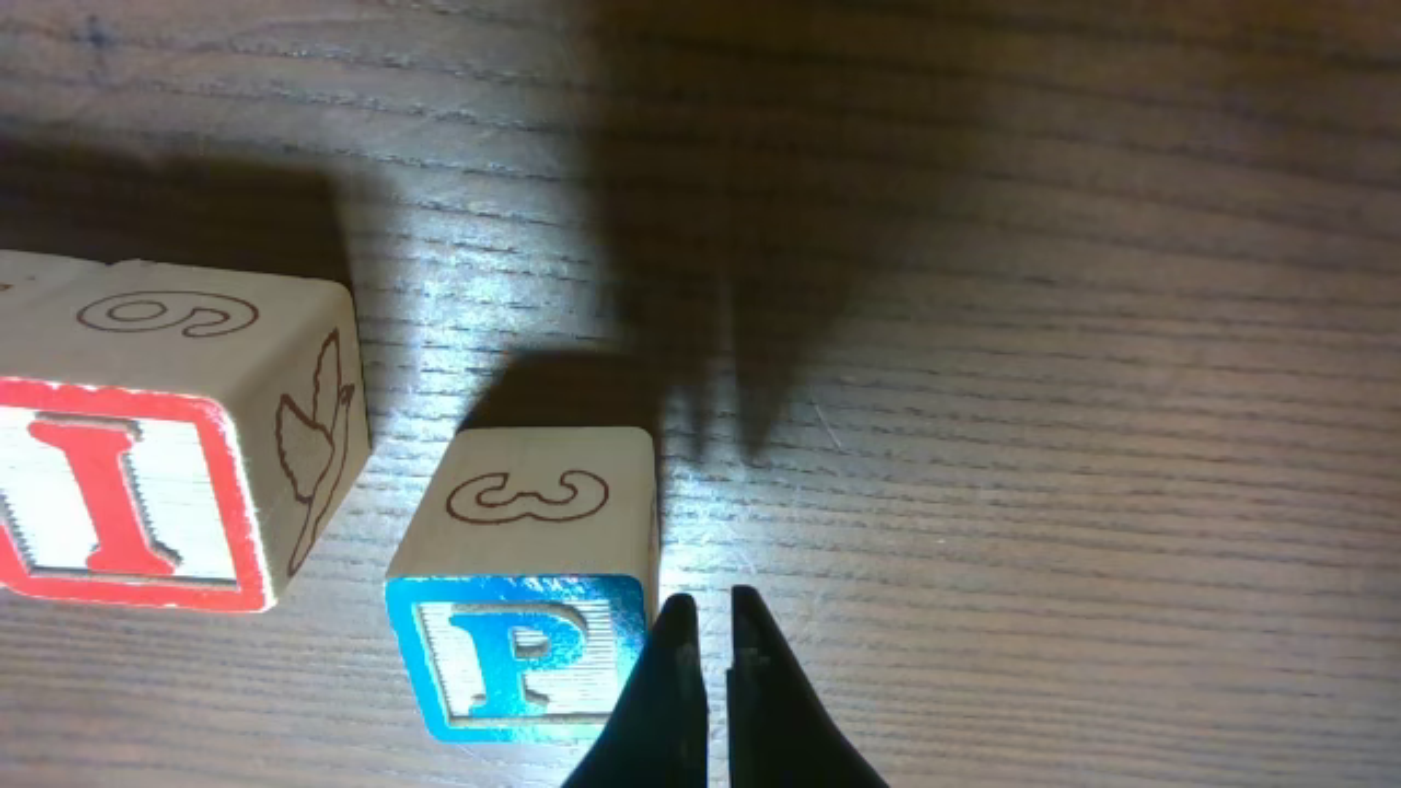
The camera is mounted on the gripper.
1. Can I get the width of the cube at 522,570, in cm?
3.2 cm
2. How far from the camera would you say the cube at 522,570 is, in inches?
3.2 in
